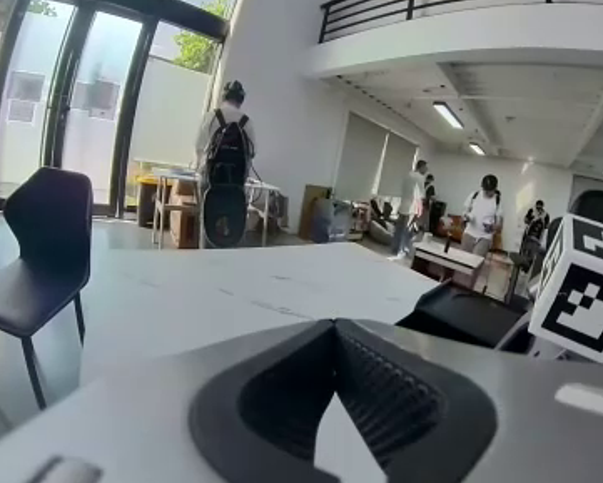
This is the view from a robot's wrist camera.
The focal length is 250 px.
Does the surface at (268, 82) lie beyond 2 metres of the camera? Return a boolean. True
ok so the surface at (132, 107) and the surface at (385, 146), which one is further away from the camera in this shot The surface at (385, 146).
Could you work out the distance between the surface at (542, 156) and the surface at (156, 174)? Around 7.55 metres.
Guess how far the surface at (177, 142) is from the lens. Around 3.04 metres.
What is the true 3D distance from the surface at (177, 142) to the surface at (132, 107)? Around 0.72 metres.
Please tell me the depth of the surface at (428, 137) as seen from the camera. Around 5.72 metres.
If I'm looking through this camera, how far away is the surface at (542, 156)? Around 4.26 metres.
